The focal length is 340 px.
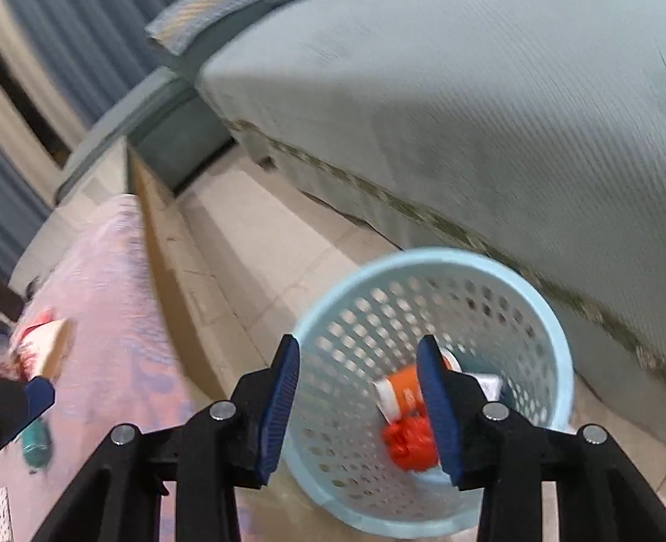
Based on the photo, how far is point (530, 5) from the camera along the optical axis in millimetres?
234

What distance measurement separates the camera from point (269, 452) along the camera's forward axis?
7.6cm

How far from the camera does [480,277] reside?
318 millimetres

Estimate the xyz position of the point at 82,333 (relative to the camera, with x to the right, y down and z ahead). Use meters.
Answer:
(-0.261, 0.065, 0.282)

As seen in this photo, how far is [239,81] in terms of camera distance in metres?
0.630

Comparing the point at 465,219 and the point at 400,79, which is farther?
the point at 465,219

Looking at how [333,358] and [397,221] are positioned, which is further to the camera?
[397,221]

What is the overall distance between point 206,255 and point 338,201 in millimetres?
490

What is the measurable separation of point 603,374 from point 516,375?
127 millimetres

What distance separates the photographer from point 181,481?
58mm

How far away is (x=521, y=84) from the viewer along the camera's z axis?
0.200 m

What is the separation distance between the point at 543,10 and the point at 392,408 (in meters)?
0.495

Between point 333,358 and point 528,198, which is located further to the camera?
point 333,358

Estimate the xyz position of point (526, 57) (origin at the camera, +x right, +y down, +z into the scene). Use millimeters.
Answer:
(151, -172, 204)

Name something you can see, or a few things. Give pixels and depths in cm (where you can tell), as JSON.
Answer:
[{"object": "tiled floor", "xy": [228, 261], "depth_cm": 92.6}, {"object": "crumpled red wrapper", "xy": [410, 444]}]

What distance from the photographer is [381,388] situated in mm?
428

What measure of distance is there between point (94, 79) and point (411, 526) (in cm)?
250.6

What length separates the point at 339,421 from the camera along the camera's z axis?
0.377 metres
